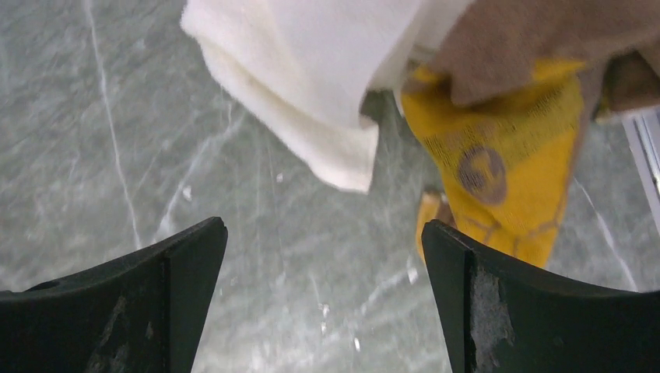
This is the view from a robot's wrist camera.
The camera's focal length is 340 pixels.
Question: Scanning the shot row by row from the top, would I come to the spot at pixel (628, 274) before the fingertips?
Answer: No.

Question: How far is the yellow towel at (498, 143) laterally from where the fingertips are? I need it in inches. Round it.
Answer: 4 in right, approximately.

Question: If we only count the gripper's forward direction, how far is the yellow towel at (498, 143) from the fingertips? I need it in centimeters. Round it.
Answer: Something like 7 cm.

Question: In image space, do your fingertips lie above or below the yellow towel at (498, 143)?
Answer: In the image, the fingertips are below the yellow towel at (498, 143).

